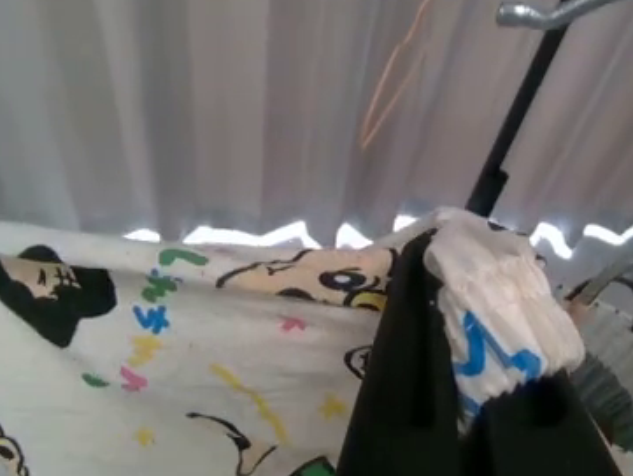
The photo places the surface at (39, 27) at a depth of 108 cm.
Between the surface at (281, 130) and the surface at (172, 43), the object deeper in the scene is the surface at (281, 130).
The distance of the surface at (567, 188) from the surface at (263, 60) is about 92 cm.
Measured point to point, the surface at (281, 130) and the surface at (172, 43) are 30 cm apart.
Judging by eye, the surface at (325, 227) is 154 cm from the camera.
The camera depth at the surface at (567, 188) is 155 cm.
